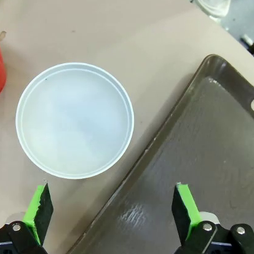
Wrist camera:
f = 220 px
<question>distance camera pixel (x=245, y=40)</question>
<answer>I'd estimate 115.9 centimeters.</answer>
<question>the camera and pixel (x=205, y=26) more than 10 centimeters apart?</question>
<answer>yep</answer>
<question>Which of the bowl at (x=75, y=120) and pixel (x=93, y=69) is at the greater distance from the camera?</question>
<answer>I think the bowl at (x=75, y=120).</answer>
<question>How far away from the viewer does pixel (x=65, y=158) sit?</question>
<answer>Depth: 23.8 centimeters.</answer>
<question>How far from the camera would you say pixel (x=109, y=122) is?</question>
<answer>Pixel (x=109, y=122) sits about 24.7 centimeters away.</answer>
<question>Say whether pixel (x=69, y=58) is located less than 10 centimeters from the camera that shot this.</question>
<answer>nope</answer>
